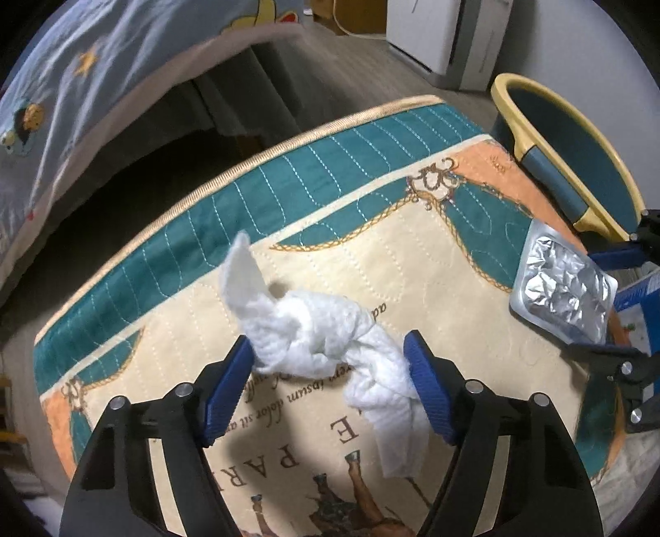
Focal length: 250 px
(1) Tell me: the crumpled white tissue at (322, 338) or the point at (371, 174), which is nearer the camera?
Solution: the crumpled white tissue
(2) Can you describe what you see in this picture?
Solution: My two gripper fingers with blue pads are on either side of a twisted white cloth or tissue, above a quilted cream, teal and orange fabric surface, with a silver blister pack to the right and a blue patterned cover at the upper left.
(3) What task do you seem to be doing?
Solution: Picking up or putting down a crumpled white tissue or cloth.
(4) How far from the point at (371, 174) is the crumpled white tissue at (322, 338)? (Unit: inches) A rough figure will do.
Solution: 4 inches
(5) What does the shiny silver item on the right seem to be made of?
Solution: It seems to be made of crinkled metal foil.
